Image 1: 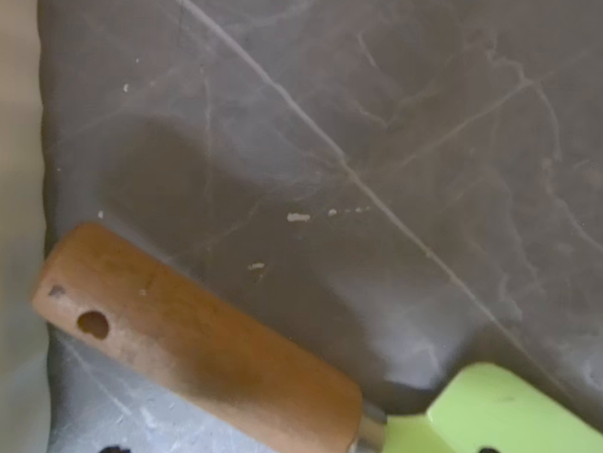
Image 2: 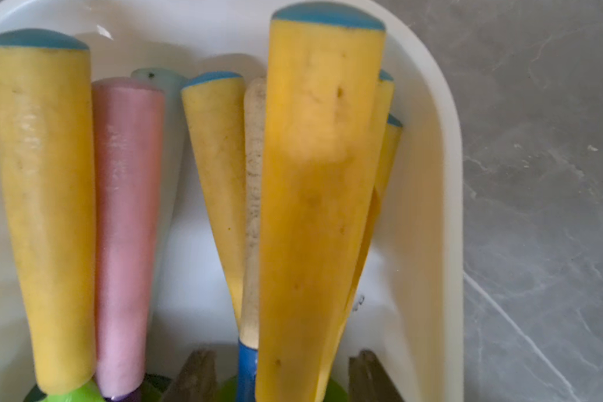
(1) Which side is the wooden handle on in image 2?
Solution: left
